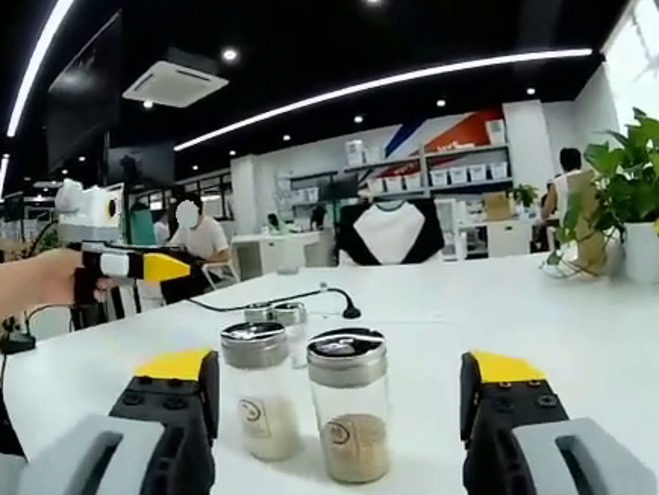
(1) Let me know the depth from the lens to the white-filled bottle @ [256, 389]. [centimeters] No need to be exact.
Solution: 23 centimeters
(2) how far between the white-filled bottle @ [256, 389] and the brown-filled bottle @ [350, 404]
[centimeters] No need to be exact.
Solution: 8 centimeters
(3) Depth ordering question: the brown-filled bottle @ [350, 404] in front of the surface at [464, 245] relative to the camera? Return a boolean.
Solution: True
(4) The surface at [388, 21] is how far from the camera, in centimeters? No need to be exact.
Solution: 259 centimeters
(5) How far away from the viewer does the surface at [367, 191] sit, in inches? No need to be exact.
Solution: 206 inches
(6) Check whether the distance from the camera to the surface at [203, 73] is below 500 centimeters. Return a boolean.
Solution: True
